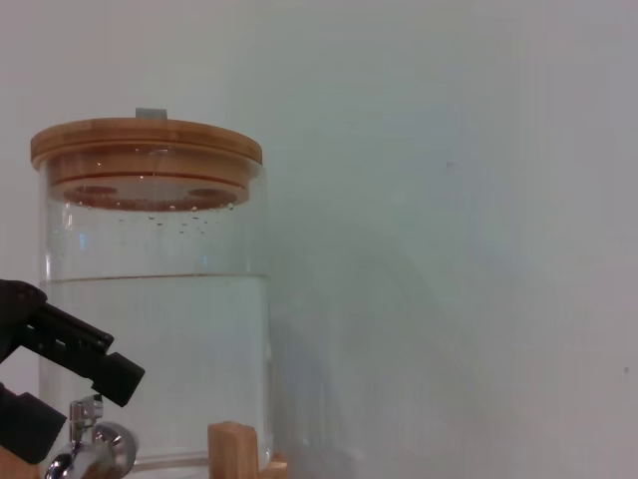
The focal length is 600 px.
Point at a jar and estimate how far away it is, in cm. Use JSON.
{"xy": [154, 207], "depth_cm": 36.6}
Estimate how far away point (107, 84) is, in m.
0.662
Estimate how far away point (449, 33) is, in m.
0.462
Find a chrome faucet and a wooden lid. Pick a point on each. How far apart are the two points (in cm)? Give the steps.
Chrome faucet: at (107, 444), depth ≈ 33.2 cm
Wooden lid: at (74, 137), depth ≈ 35.9 cm
Offset across the image ≈ 17.5 cm
Depth offset = 35.9 - 33.2 = 2.7 cm
Distance = √(offset across the image² + depth offset²) = √(17.5² + 2.7²) = 17.7 cm
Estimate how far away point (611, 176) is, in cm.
39.5
